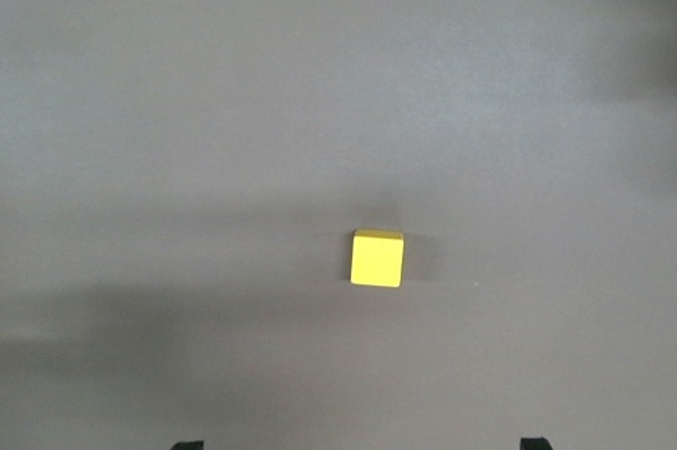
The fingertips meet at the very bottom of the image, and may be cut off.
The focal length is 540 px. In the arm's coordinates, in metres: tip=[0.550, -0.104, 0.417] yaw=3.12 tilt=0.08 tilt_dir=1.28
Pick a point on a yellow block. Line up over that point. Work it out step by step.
Yellow block: pixel (377, 251)
Spot straight below the gripper: (391, 242)
Gap right in the picture ≈ -0.014 m
Gap up in the picture ≈ -0.009 m
Picture right, in the arm's axes = (cos(yaw), sin(yaw)) = (cos(3.12), sin(3.12)) = (-1.000, 0.022)
Picture up, in the arm's axes = (-sin(yaw), cos(yaw)) = (-0.022, -1.000)
Move = gap right × picture right + gap up × picture up = -0.014 × (-1.000, 0.022) + (-0.009) × (-0.022, -1.000) = (0.014, 0.009) m
Target = tip + move = (0.550, -0.104) + (0.014, 0.009) = (0.564, -0.095) m
Distance to move = √(0.014² + 0.009²) = 0.017 m
Already lined up (within 0.02 m)? 0.017 < 0.02, so yes
